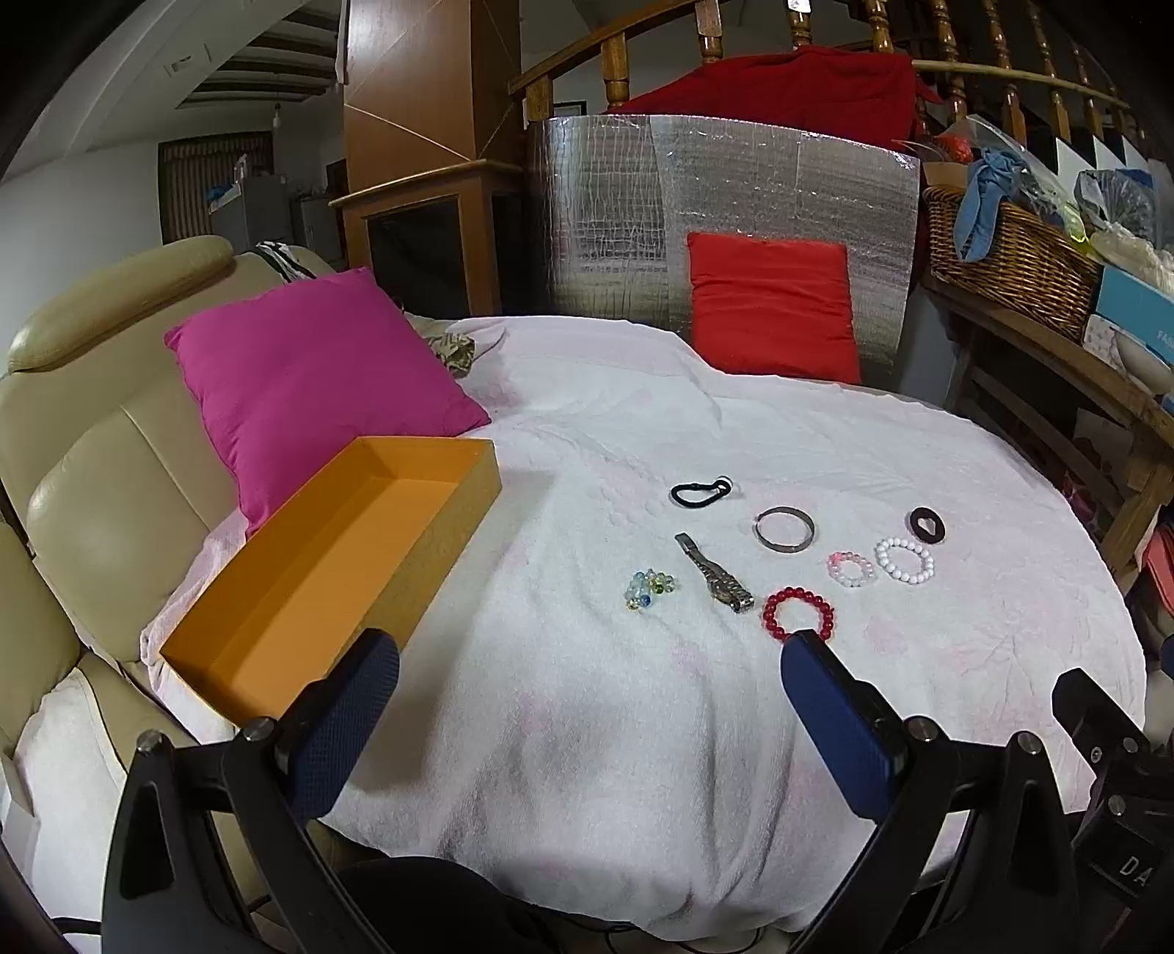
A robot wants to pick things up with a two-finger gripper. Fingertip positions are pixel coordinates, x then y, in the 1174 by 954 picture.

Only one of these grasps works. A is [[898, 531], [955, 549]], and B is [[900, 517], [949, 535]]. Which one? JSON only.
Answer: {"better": "B", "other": "slips"}

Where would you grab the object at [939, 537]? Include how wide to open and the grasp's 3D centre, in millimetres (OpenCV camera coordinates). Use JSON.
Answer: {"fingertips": [[905, 515], [947, 539]], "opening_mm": 61, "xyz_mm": [380, 29, 393]}

